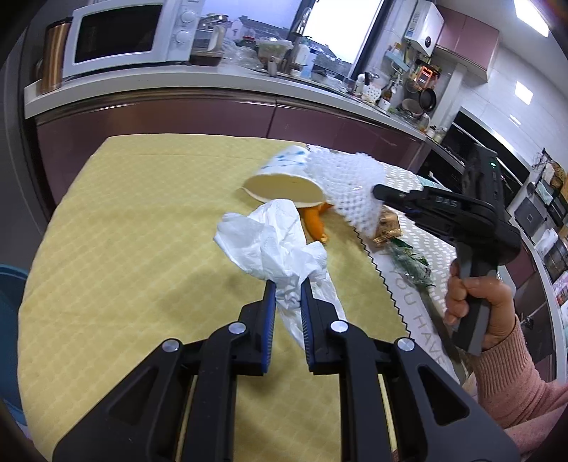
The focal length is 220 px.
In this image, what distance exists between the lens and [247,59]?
2.587 ft

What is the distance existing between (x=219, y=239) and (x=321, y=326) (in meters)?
0.07

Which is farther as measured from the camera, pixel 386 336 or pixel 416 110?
pixel 416 110

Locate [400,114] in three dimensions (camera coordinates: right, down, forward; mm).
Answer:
(1104, -1111, 1711)

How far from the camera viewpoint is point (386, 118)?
963 mm

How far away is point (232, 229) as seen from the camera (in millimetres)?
120

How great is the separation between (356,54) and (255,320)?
2050 mm

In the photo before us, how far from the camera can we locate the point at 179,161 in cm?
25.5

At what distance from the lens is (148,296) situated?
0.433ft

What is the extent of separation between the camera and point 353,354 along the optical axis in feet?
0.20

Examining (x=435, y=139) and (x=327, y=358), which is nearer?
(x=327, y=358)

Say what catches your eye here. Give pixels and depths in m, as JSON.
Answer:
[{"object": "cup", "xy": [284, 177], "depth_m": 0.229}, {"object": "tissue", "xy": [269, 245], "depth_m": 0.121}]

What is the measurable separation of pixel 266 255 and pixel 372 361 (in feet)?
0.25

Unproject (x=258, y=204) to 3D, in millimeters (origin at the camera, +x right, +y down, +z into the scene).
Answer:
(-31, -28, 244)

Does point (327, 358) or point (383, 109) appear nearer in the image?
point (327, 358)

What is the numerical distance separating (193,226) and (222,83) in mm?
481

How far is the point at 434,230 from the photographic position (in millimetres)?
232

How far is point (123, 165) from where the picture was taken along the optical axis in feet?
0.71
